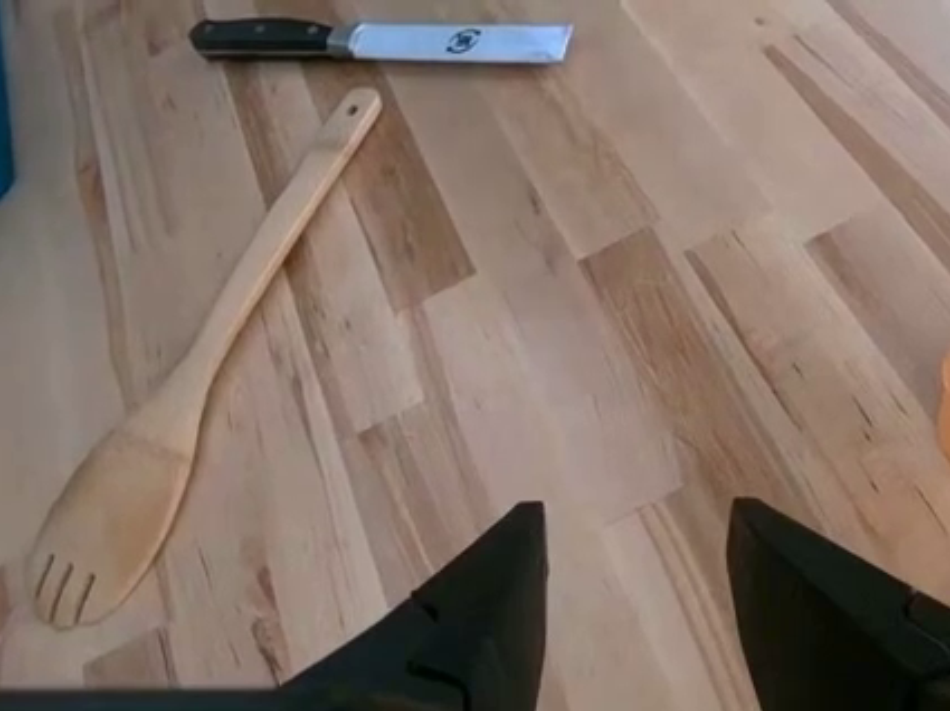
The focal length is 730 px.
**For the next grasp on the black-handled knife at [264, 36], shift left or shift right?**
left

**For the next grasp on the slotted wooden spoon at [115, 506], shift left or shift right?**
left

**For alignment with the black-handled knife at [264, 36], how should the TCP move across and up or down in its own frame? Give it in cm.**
left: 19.9 cm, then up: 10.7 cm

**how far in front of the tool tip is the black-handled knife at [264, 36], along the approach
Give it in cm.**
approximately 37.8 cm

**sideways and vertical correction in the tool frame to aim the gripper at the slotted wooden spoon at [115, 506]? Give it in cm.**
left: 22.0 cm, then down: 10.2 cm

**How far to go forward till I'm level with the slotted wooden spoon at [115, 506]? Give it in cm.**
approximately 18.8 cm

